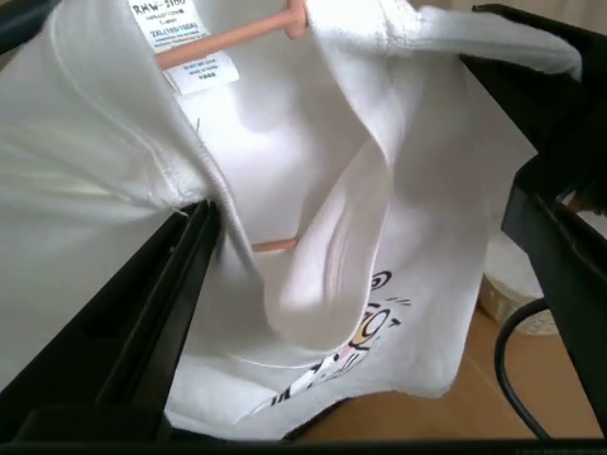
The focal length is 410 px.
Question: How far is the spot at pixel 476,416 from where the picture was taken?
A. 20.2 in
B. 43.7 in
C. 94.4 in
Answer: B

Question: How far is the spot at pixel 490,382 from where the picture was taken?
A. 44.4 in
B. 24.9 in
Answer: A

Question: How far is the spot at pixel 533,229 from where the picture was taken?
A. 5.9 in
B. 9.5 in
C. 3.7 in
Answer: A

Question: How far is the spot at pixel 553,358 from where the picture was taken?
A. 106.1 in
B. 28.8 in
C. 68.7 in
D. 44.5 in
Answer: D

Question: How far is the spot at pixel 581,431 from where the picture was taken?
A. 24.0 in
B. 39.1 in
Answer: B

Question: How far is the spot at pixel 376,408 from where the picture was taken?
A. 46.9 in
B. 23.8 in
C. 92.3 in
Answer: A

